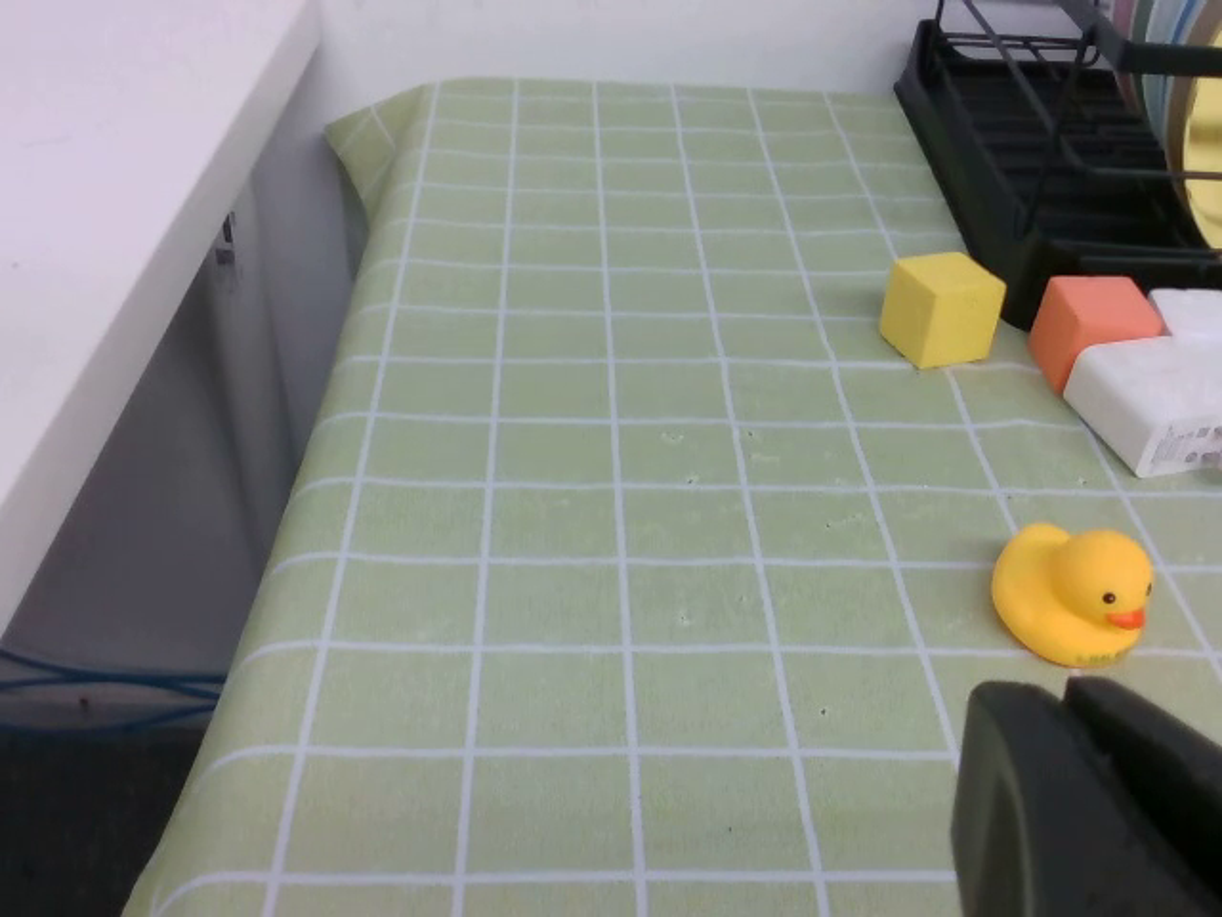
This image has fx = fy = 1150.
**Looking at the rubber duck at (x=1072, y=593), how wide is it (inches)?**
about 1.8 in

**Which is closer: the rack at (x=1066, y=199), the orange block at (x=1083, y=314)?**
the orange block

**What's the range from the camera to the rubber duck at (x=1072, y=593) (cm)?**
about 35.5 cm

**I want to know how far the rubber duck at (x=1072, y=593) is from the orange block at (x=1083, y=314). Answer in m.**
about 0.161 m

